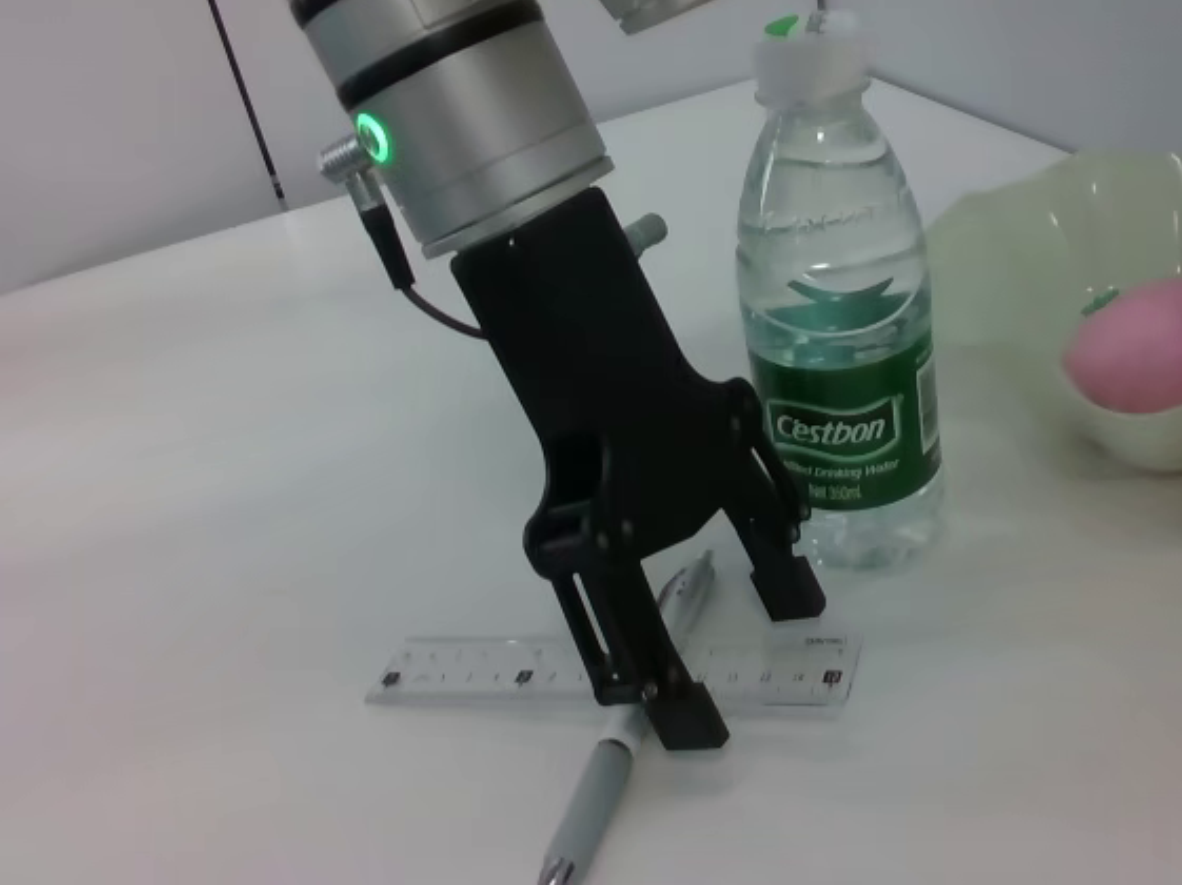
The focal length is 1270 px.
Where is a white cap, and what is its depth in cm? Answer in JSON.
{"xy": [812, 53], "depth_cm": 35.1}
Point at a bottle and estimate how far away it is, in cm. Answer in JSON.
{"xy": [835, 285], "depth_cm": 37.7}
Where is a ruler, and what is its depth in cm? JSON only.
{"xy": [789, 669], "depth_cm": 39.7}
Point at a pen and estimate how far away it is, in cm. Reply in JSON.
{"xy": [605, 774], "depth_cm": 36.0}
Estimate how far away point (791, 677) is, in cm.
39.3
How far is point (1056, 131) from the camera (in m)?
0.730
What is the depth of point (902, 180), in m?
0.384
